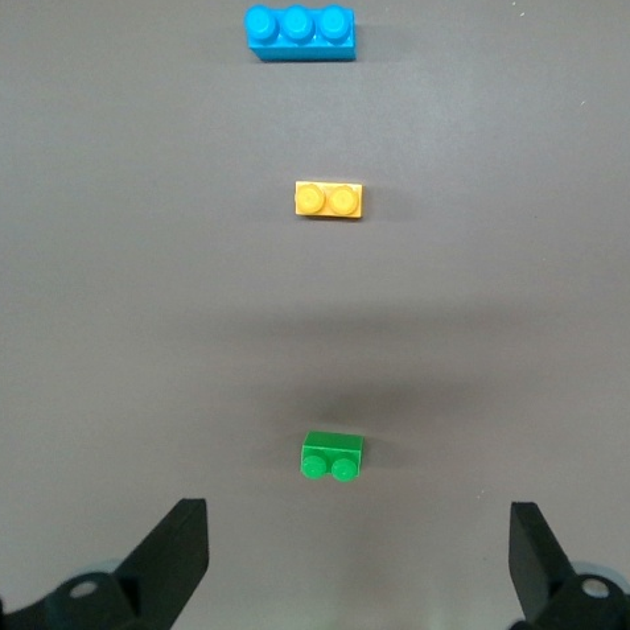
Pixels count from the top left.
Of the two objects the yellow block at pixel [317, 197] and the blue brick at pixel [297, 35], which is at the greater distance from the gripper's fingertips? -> the blue brick
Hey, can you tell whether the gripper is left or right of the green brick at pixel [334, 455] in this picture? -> right
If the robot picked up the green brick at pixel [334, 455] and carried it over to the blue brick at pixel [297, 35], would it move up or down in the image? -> up
